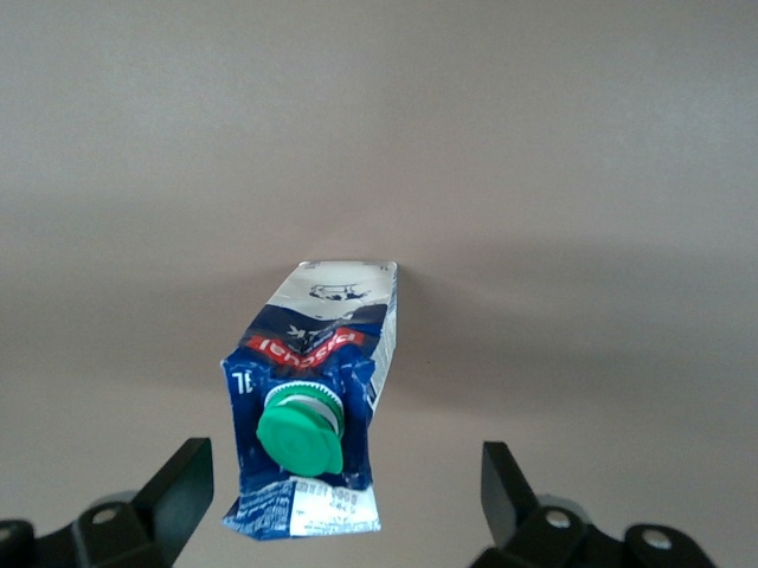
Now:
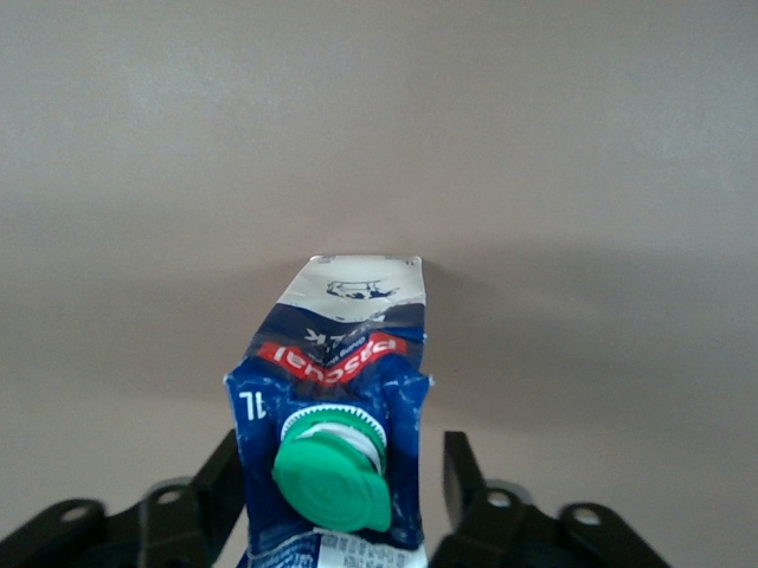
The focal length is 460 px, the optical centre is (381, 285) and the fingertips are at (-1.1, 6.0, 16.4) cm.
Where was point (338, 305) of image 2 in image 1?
[318, 306]
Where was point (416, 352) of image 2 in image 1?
[371, 343]
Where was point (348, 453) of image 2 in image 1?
[312, 417]
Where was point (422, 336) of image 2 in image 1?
[379, 331]
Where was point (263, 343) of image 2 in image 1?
[252, 336]
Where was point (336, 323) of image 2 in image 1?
[315, 321]
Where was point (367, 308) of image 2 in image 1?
[342, 308]
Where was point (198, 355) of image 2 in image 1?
[197, 347]
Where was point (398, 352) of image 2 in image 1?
[355, 342]
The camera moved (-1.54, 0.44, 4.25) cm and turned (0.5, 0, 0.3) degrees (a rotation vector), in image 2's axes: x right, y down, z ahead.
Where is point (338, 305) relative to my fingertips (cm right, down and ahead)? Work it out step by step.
Same point in image 1: (318, 306)
Lens distortion: small
Without the rotation = (318, 306) rotated by (-0.5, 0, -0.3) degrees = (318, 310)
Shift in x = 318 - 338 = -20 px
Pixels from centre = 318 - 381 = -63 px
Depth = (focal length × move right - pixels from centre × move ahead) / shift = (460 × (-1.54) - (-63) × 4.25) / (-20) = (-708.4 - (-267.75)) / (-20) = -440.65 / (-20) = 22.0 cm
Right of the camera = (x - centre x) × depth / focal length = (338 - 381) × 22.0 / 460 = -2.1 cm
Down from the camera = (y - centre y) × depth / focal length = (305 - 285) × 22.0 / 460 = 1.0 cm
Offset = (right, down, depth) - fingertips = (-2.1, 1.0, 22.0) - (-1.1, 6.0, 16.4) = (-1.0, -5.0, 5.6) cm
Is that point where the fingertips would close? no
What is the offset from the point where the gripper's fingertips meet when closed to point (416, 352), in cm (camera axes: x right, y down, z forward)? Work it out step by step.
Same point in image 1: (371, 343)
Lens distortion: small
Without the rotation = (371, 343) rotated by (-0.5, 0, -0.3) degrees = (371, 347)
Shift in x = 371 - 416 = -45 px
Pixels from centre = 371 - 381 = -10 px
Depth = (focal length × move right - pixels from centre × move ahead) / shift = (460 × (-1.54) - (-10) × 4.25) / (-45) = (-708.4 - (-42.5)) / (-45) = -665.9 / (-45) = 14.8 cm
Right of the camera = (x - centre x) × depth / focal length = (416 - 381) × 14.8 / 460 = 1.1 cm
Down from the camera = (y - centre y) × depth / focal length = (352 - 285) × 14.8 / 460 = 2.2 cm
Offset = (right, down, depth) - fingertips = (1.1, 2.2, 14.8) - (-1.1, 6.0, 16.4) = (2.2, -3.8, -1.6) cm
Is that point where the fingertips would close? no
